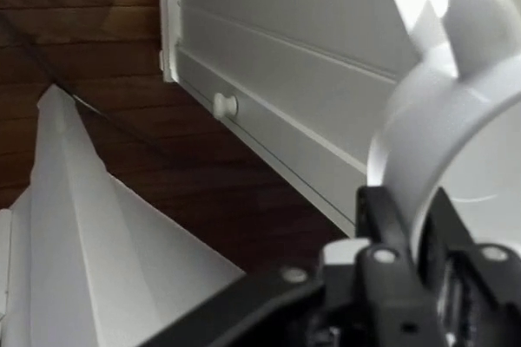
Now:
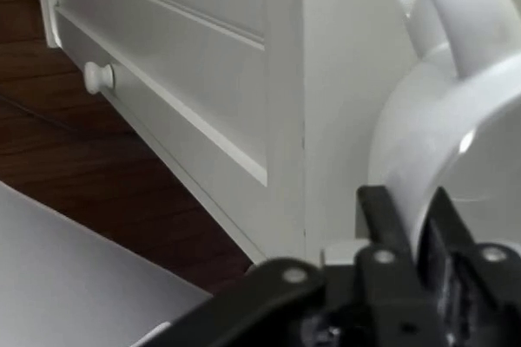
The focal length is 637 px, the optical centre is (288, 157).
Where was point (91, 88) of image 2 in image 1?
[217, 115]
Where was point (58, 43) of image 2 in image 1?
[174, 78]
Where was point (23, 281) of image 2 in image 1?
[163, 267]
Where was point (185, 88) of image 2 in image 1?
[309, 115]
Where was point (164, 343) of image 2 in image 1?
on the gripper
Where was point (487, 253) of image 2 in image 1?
on the gripper
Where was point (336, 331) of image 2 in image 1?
on the gripper
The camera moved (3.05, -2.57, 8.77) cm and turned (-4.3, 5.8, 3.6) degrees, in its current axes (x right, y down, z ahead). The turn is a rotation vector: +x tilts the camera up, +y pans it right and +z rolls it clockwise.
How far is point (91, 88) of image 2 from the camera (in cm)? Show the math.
Same point in image 1: (217, 115)
Lens distortion: small
With the camera's turn undone = (217, 115) rotated by (4.3, -5.8, -3.6) degrees = (146, 72)
Parallax in x = 146 - 91 = 55 px
Pixels from centre = 146 - 288 = -142 px
Depth = (focal length · move right - pixels from centre · move ahead) / parallax = (637 · 3.05 - (-142) · 8.77) / 55 = (1942.85 - (-1245.34)) / 55 = 3188.19 / 55 = 58.0 cm
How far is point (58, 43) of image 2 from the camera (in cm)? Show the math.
Same point in image 1: (174, 78)
Lens distortion: small
With the camera's turn undone = (174, 78) rotated by (4.3, -5.8, -3.6) degrees = (98, 36)
Parallax in x = 98 - 58 = 40 px
Pixels from centre = 98 - 288 = -190 px
Depth = (focal length · move right - pixels from centre · move ahead) / parallax = (637 · 3.05 - (-190) · 8.77) / 40 = (1942.85 - (-1666.3)) / 40 = 3609.15 / 40 = 90.2 cm
